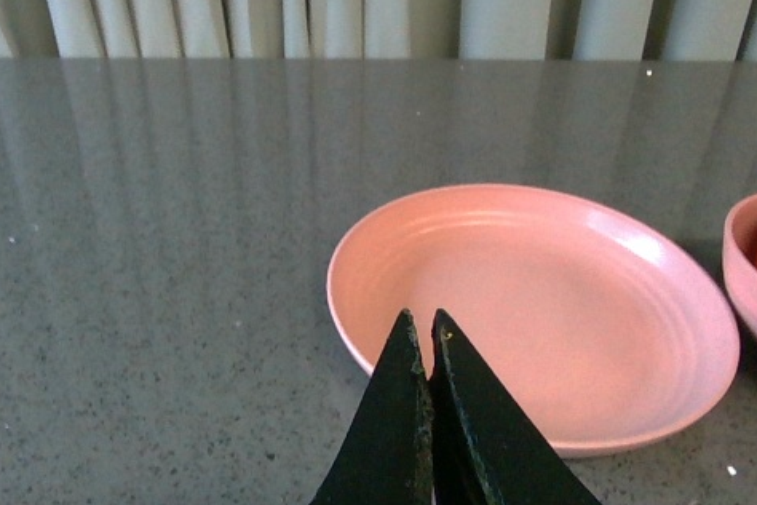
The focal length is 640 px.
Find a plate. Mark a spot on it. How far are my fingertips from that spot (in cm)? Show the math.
Where the fingertips would meet: at (408, 320), depth ≈ 10.2 cm
Plate: at (599, 323), depth ≈ 32.2 cm
Ahead = object depth - fingertip depth = 32.2 - 10.2 = 22.0 cm
Right of the fingertips ≈ 11.6 cm
Down from the fingertips ≈ 4.9 cm
Distance = √(ahead² + right² + down²) = √(22.0² + 11.6² + 4.9²) = 25.3 cm
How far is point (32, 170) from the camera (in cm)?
48.0
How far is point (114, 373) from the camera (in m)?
0.30
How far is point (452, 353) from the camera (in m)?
0.08
